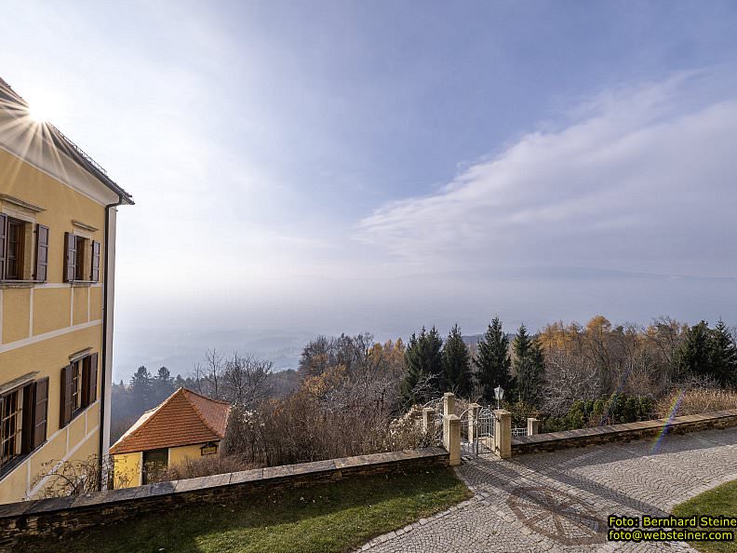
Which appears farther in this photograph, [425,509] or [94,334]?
[94,334]

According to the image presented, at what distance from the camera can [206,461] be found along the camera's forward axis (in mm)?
13399

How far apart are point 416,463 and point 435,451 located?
23.6 inches

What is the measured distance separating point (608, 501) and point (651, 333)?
176 ft

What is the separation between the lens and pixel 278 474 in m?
7.36

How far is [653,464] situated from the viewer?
28.8ft

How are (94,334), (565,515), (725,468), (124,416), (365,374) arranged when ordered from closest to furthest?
(565,515) → (725,468) → (94,334) → (365,374) → (124,416)

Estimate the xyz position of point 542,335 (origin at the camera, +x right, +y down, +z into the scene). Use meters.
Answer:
(26.20, 8.94, 57.59)

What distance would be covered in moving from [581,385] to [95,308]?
30.7 m

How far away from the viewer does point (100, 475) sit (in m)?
9.02

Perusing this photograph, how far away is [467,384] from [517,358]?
5780 millimetres

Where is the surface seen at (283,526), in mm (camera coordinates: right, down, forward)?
(-1347, 3990, 6166)

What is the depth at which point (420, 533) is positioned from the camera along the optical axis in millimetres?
6057

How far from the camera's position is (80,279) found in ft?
31.8

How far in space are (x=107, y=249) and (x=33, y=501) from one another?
23.5ft

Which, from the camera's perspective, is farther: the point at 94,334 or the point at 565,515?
the point at 94,334

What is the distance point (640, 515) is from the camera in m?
6.53

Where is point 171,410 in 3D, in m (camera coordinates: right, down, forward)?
(-8.47, 5.79, 16.80)

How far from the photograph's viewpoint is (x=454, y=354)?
3580cm

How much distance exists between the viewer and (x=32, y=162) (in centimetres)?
735

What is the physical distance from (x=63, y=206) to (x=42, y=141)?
1.69 meters

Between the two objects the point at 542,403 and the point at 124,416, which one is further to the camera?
the point at 124,416

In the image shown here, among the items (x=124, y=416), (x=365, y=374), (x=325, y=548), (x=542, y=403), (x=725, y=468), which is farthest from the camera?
(x=124, y=416)
